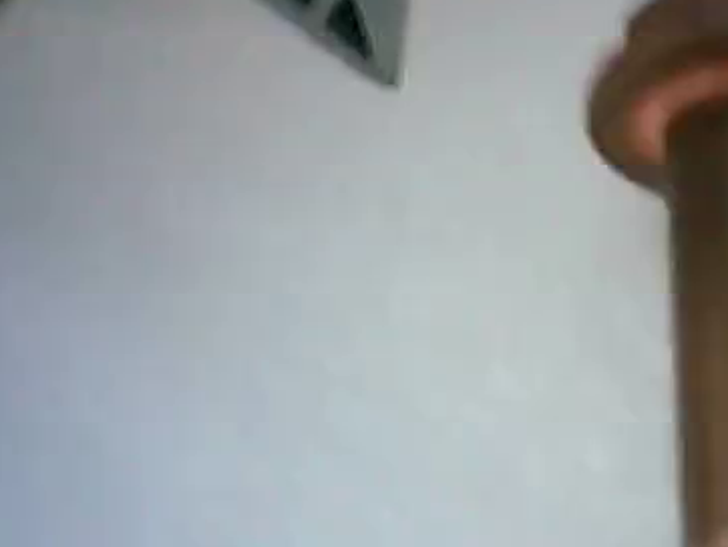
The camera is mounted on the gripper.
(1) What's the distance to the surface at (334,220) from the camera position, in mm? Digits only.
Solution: 182
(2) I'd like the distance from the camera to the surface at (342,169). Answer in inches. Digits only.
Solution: 6.9
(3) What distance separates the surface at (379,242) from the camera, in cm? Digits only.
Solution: 18.6
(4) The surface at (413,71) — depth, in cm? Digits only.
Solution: 16.2
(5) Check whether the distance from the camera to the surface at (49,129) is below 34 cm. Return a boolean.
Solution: true
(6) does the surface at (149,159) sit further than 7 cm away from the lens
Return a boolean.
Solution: true
